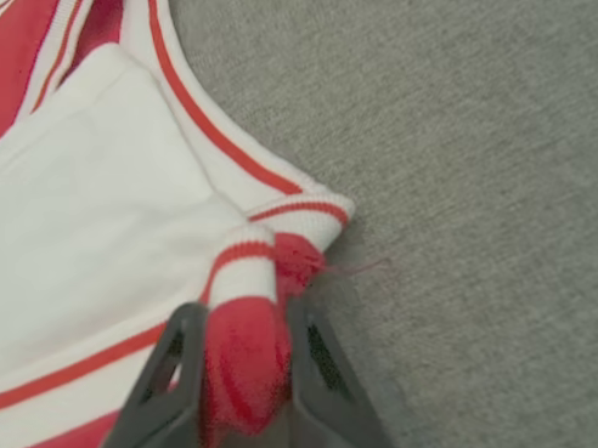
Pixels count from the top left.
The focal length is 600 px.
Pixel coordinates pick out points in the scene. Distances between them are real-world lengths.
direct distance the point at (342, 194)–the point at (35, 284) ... 0.080 meters
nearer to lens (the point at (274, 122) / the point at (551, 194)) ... the point at (551, 194)
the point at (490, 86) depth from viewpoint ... 0.137 meters
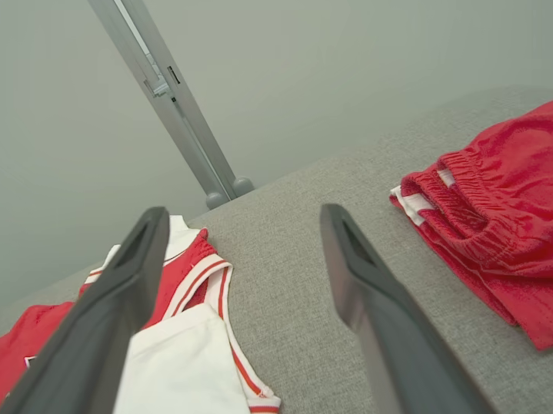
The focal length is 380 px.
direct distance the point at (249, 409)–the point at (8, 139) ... 0.693 meters
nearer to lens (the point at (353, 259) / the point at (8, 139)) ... the point at (353, 259)
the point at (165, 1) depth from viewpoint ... 0.609 meters
